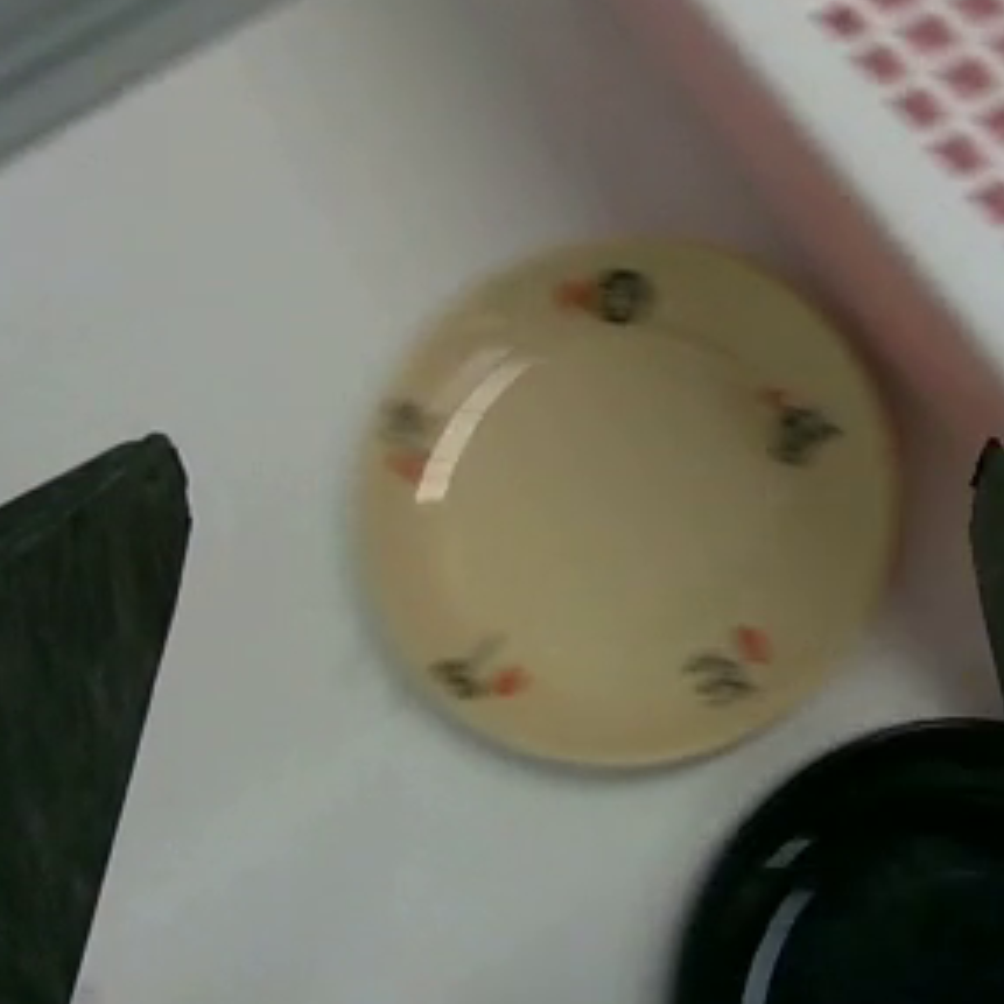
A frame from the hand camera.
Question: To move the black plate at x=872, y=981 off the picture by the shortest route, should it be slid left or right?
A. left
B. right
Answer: B. right

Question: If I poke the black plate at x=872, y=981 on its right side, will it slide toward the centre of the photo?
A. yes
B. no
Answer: A. yes

